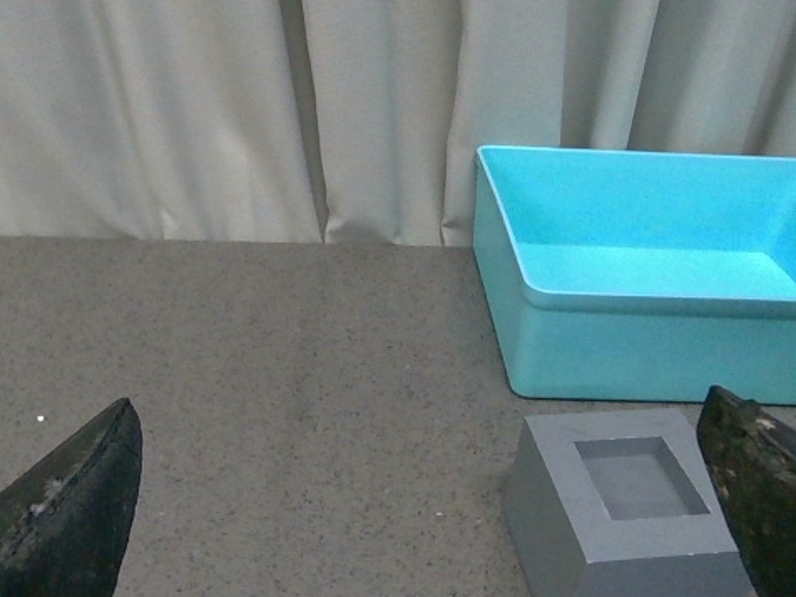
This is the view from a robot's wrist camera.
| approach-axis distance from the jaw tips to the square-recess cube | 117 millimetres |
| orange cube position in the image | Not in frame |
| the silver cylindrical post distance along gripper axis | No silver cylindrical post visible |
